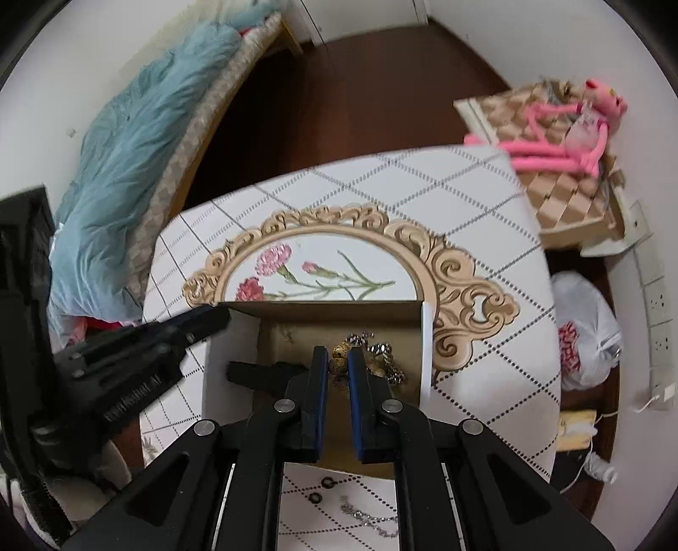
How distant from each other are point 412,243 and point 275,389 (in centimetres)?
18.2

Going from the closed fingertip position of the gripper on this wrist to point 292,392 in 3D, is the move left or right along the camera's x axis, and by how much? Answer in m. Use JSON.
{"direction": "left", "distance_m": 0.017}

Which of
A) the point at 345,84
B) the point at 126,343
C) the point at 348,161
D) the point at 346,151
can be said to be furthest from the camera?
the point at 345,84

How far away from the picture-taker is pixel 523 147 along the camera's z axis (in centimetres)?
42.1

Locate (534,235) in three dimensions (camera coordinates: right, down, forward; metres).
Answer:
(0.197, -0.053, 0.202)

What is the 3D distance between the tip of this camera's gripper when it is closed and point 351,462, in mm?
92

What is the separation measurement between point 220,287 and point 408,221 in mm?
239

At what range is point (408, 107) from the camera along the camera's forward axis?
2.895ft

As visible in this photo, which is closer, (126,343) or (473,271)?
(126,343)

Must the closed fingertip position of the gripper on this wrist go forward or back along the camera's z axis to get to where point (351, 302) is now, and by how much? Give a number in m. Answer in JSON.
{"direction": "forward", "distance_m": 0.046}

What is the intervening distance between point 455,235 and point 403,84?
118.4 cm

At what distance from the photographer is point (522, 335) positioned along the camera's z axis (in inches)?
7.28

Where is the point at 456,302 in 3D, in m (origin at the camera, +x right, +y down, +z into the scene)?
(0.106, 0.013, 0.215)

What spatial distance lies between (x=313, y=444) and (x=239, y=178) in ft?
4.013

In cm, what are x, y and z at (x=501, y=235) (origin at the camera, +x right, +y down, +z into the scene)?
(16.0, -5.2, 21.5)

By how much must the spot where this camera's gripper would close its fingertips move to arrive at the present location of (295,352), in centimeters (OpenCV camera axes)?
(-4.2, 2.7, 12.2)

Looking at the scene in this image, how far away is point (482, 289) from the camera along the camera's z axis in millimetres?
210

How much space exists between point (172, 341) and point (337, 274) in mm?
175

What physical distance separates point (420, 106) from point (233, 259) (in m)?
1.033

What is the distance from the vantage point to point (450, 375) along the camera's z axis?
0.200 metres

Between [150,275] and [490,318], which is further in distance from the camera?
[150,275]

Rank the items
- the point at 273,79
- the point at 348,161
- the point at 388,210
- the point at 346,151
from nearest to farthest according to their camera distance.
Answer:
the point at 388,210 → the point at 348,161 → the point at 346,151 → the point at 273,79

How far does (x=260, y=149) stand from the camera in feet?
3.559

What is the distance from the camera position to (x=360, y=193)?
0.281m

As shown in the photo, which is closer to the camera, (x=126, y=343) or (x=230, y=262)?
(x=126, y=343)

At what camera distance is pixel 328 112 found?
3.340ft

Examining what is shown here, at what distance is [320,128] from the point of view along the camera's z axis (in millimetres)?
998
